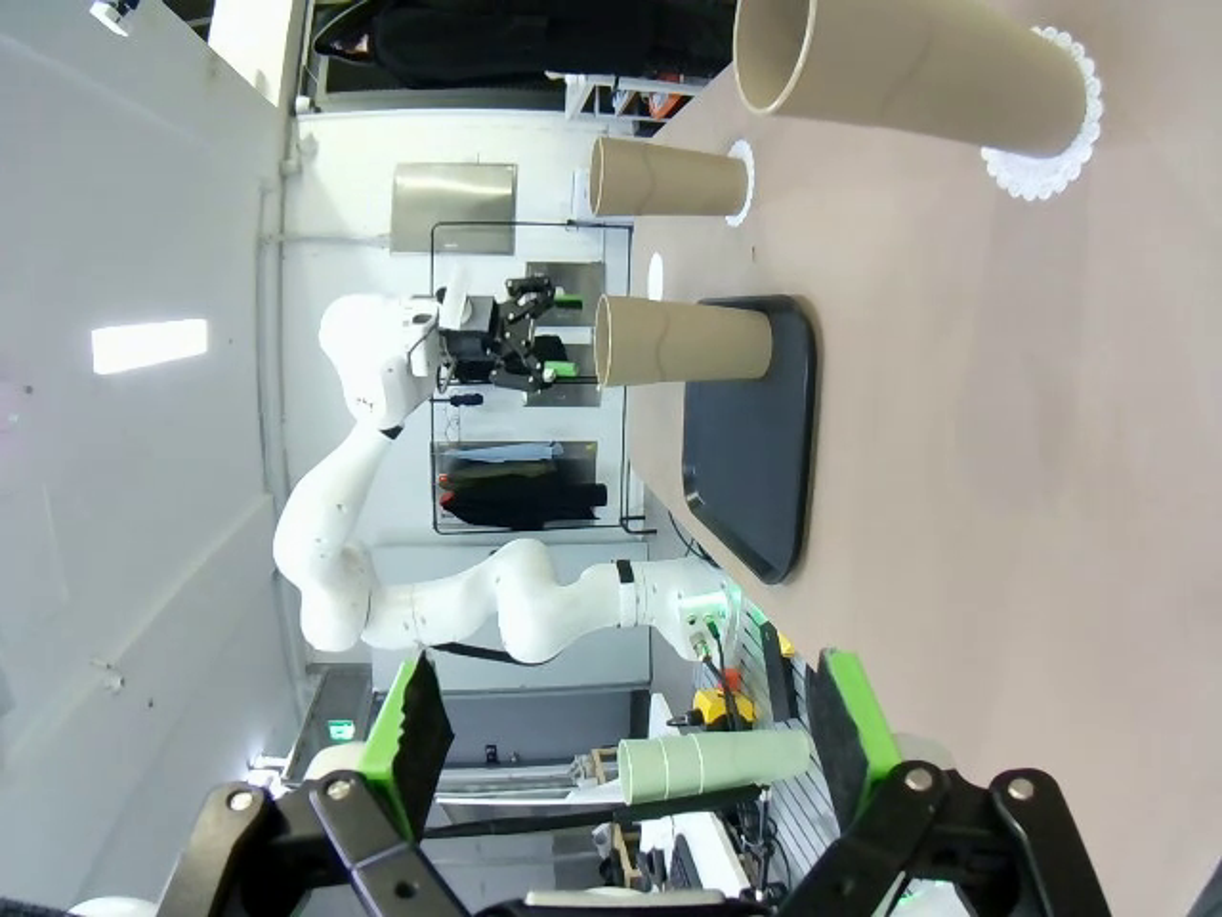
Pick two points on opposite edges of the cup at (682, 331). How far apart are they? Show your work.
Real span ≈ 7.2 cm
Endpoints: (682, 302), (682, 381)
Span in pixels = 381 - 302 = 79 px
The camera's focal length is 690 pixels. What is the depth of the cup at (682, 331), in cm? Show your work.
Depth = focal length × real span / span in pixels = 690 × 7.2 / 79 = 62.9 cm
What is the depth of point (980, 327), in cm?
34.7
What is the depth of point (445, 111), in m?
3.918
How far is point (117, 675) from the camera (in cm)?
193.7
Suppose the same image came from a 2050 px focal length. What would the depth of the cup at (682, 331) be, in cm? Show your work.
Depth = focal length × real span / span in pixels = 2050 × 7.2 / 79 = 186.8 cm
